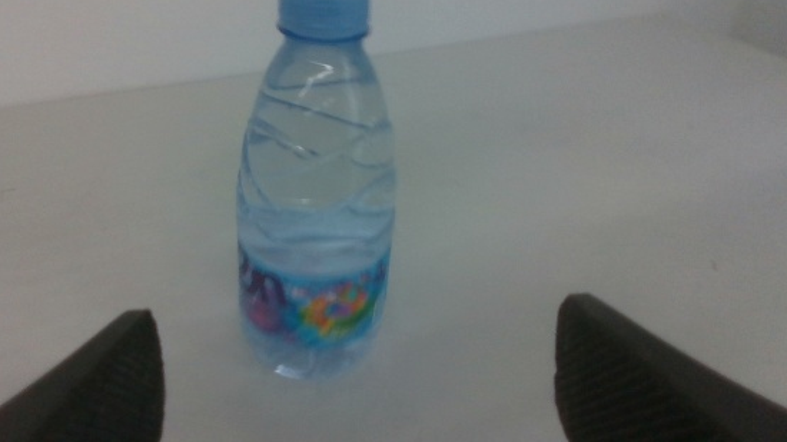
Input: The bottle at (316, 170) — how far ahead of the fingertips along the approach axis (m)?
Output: about 0.123 metres
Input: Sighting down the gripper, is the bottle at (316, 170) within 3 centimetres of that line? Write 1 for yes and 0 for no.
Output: 1
